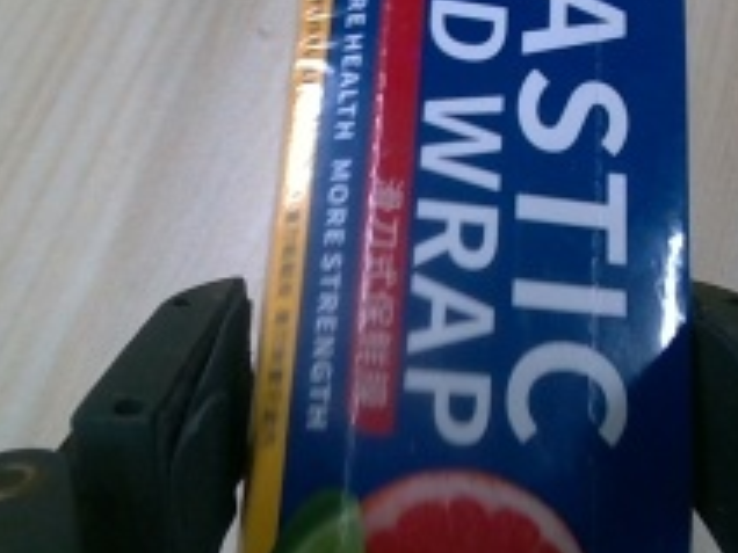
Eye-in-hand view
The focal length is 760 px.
### Compared with the box at (513, 217), is pixel (725, 46) closer to the camera? (yes/no)
No

### Tell me the distance from the viewpoint to pixel (663, 189). Give it in inches.
3.4

### From the camera, how far is pixel (576, 227)? Give it in inches.
3.3

